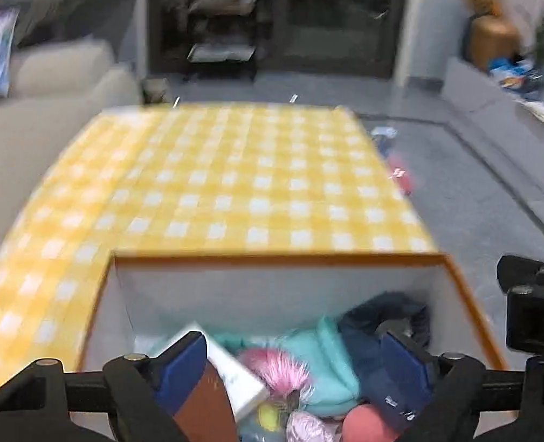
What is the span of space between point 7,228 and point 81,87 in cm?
67.3

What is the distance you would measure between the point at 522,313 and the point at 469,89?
239.1 cm

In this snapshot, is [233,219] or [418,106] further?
[418,106]

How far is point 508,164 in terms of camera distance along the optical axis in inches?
66.69

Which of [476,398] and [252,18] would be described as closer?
[476,398]

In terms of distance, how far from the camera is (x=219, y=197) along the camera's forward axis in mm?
589

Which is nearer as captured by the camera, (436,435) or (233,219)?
(436,435)

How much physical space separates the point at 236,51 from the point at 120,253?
2.253 meters

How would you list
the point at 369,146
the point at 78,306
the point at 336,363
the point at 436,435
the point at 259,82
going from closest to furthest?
1. the point at 436,435
2. the point at 336,363
3. the point at 78,306
4. the point at 369,146
5. the point at 259,82

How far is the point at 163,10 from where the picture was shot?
2.241 m

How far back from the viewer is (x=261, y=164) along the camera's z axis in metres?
0.673

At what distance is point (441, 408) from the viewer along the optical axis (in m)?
0.069

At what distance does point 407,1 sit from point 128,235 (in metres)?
2.531

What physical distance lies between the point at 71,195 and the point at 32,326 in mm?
259

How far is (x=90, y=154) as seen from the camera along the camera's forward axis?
67.8cm

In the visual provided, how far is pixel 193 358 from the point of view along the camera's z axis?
0.120 meters

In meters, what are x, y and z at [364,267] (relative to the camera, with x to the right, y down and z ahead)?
(0.079, 0.040, 0.341)

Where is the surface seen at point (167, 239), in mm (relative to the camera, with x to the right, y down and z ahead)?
(-133, 22, 505)

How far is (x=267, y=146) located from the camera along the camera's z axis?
72.9cm

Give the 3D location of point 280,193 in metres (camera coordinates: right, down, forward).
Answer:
(0.012, -0.042, 0.605)

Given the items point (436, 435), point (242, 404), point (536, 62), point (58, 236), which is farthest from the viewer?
point (536, 62)

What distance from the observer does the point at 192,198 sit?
581 mm

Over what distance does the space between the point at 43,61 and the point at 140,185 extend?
0.812 metres
